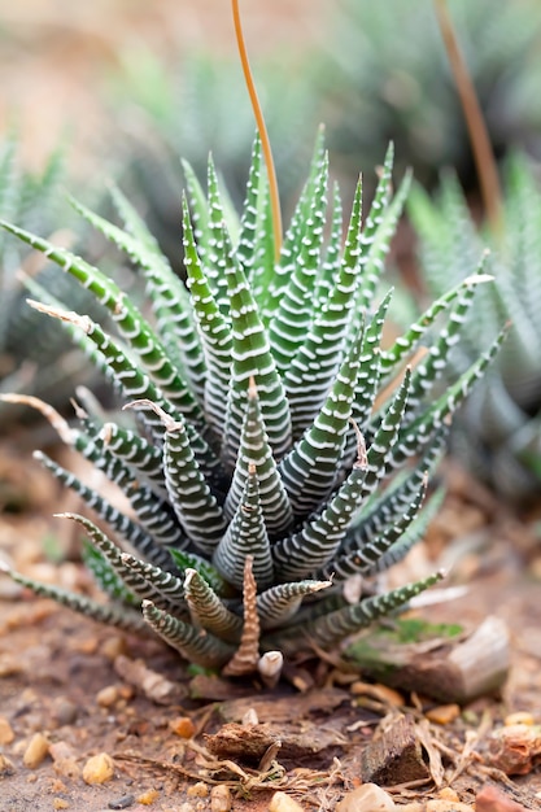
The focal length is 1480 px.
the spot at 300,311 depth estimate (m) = 0.359
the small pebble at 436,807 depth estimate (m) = 0.339
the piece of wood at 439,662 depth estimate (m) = 0.386
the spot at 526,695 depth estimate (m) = 0.407
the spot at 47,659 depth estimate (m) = 0.412
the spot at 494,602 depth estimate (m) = 0.468
